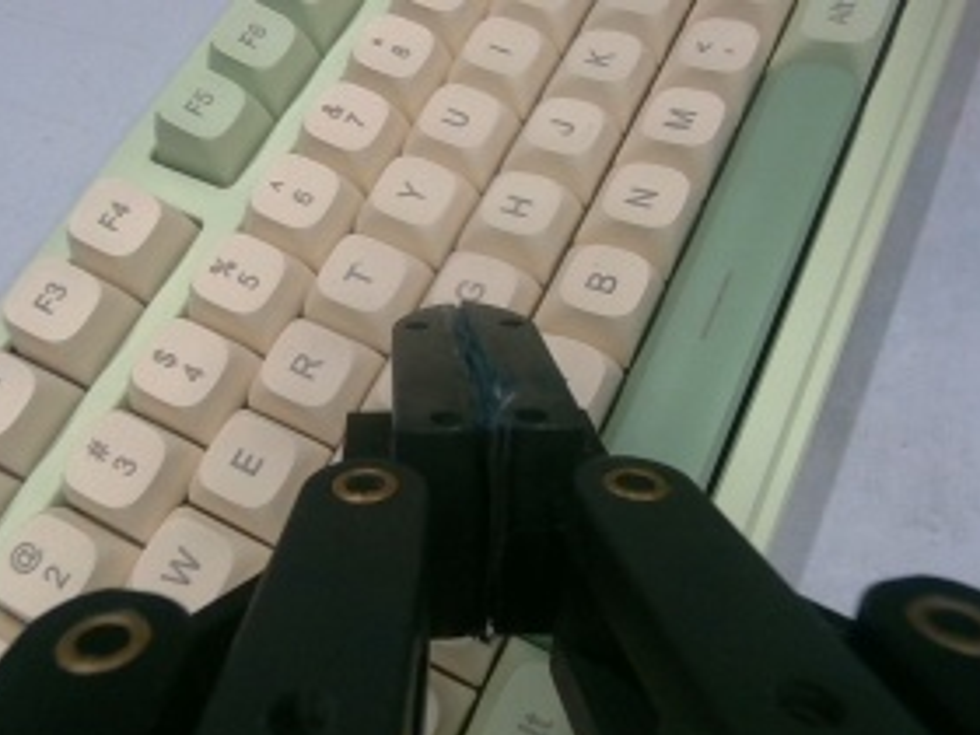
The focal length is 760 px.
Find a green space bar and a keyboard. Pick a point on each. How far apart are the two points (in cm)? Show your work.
Green space bar: pixel (680, 397), depth: about 11.7 cm
Keyboard: pixel (610, 166), depth: about 14.1 cm
Offset in the image plane: about 4.4 cm
Depth offset = 14.1 - 11.7 = 2.4 cm
Straight-line distance = sqrt(offset in the image plane^2 + depth offset^2) = sqrt(4.4^2 + 2.4^2) = 5.0 cm
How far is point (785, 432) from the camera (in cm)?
11.9
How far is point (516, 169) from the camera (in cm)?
13.9
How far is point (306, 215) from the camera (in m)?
0.14
